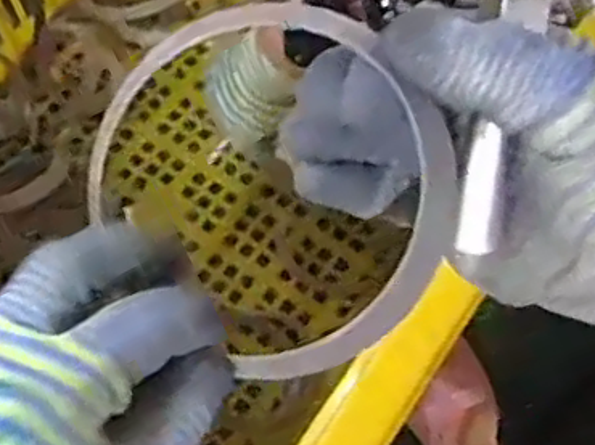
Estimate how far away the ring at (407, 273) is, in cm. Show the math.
Endpoints: (151, 47), (405, 318)
Real span ≈ 11.1 cm
Span in pixels = √((405 − 151)² + (318 − 47)²) = 371 px
Focal length ≈ 900 px
Depth = focal length × real span ÷ span in pixels = 900 × 11.1 ÷ 371 = 26.9 cm
